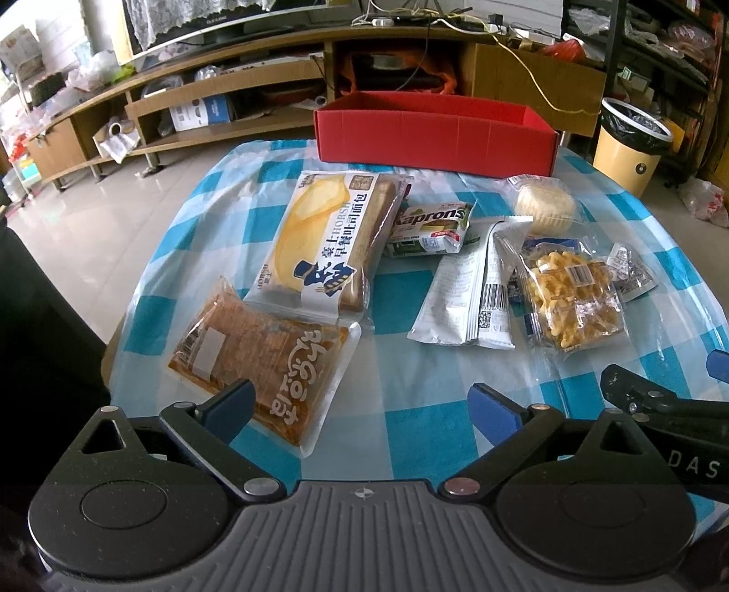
1. At what distance from the camera does point [385, 166] appear in centimetres?
36.9 cm.
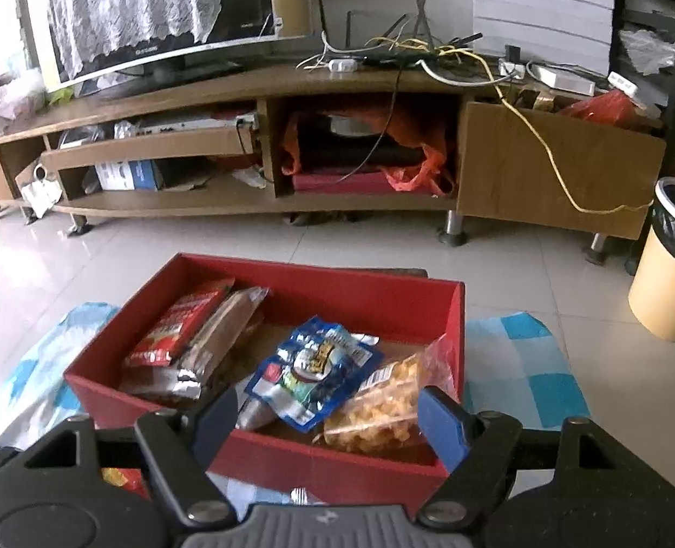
2. At what distance from the camera does point [268, 475] appear in centimetres?
23.7 cm.
